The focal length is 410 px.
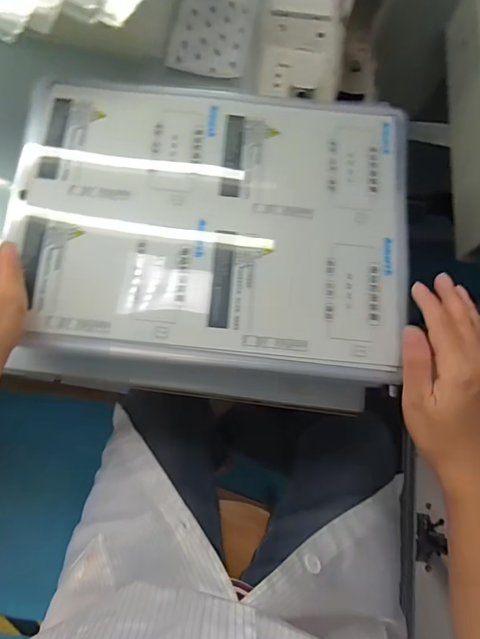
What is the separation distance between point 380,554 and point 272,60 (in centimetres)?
67.2

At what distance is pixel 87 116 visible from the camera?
0.425 metres

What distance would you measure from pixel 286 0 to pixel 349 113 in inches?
12.64

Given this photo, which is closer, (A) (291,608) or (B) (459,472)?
(B) (459,472)

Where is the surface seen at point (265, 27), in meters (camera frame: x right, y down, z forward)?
(0.034, -0.431, 0.641)

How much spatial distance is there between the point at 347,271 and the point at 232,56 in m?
0.388

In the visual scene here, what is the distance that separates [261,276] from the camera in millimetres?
391

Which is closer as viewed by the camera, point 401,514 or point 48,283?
point 48,283

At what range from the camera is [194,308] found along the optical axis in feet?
1.225

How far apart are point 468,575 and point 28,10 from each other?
0.598 metres

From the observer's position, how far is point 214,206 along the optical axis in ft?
1.335

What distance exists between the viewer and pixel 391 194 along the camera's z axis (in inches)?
17.07

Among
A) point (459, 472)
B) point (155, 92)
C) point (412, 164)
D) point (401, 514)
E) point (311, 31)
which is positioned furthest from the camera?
point (412, 164)

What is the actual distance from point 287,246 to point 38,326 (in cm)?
24.4

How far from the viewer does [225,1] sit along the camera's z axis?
62.1cm

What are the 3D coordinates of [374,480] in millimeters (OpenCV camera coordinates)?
(180, 220, 552)

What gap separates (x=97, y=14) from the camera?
1.293 feet

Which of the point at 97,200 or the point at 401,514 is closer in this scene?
the point at 97,200

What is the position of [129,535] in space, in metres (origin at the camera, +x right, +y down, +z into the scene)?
(-0.126, 0.245, 0.433)

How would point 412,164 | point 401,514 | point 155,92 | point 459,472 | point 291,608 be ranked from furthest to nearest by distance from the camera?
point 412,164
point 401,514
point 155,92
point 291,608
point 459,472

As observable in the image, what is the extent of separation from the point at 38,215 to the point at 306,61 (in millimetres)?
433

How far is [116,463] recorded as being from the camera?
505mm

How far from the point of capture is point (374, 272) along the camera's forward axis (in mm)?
403
